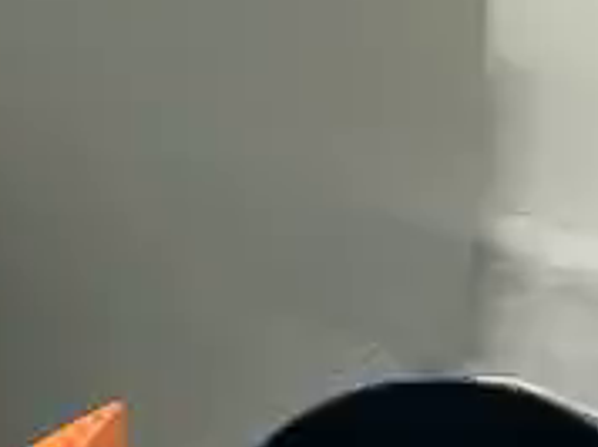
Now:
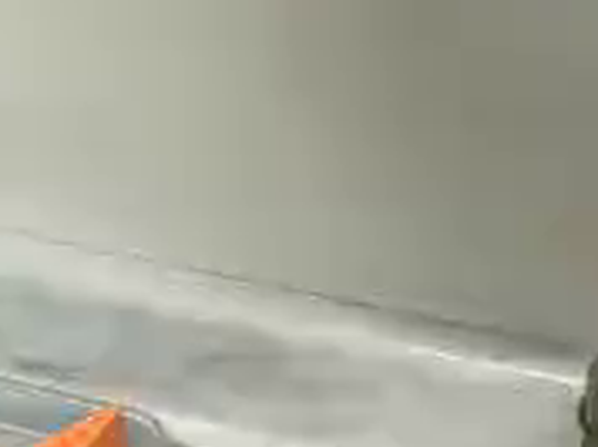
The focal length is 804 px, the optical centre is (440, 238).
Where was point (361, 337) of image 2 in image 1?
out of view
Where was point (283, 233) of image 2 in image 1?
out of view
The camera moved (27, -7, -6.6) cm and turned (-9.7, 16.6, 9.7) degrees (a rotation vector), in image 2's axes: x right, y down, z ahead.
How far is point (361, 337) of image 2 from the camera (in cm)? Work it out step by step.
Match in image 1: out of view, so can't triangulate
Depth ≈ 44.2 cm
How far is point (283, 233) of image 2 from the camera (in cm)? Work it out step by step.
Match in image 1: out of view, so can't triangulate
Depth ≈ 44.1 cm
